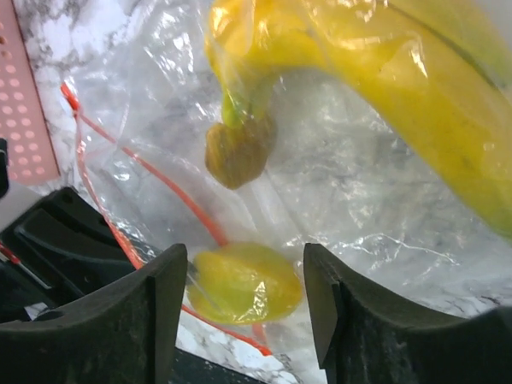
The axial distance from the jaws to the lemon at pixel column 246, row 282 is 22 mm.
